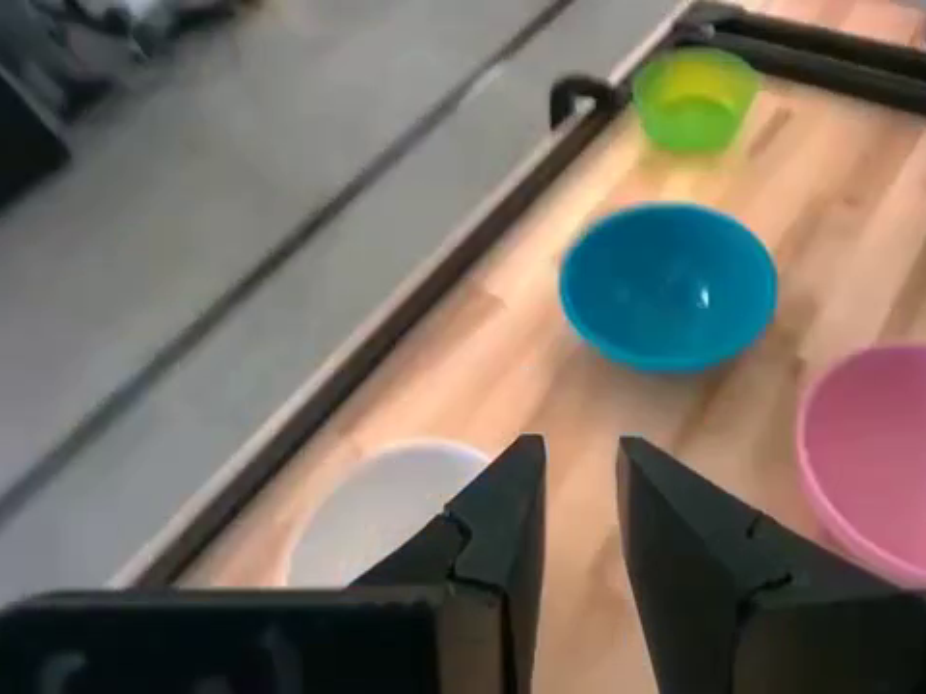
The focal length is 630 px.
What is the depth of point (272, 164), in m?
2.14
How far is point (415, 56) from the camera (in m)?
2.40
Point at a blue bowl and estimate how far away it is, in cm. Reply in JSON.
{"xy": [666, 290], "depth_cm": 51.2}
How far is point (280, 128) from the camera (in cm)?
224.5
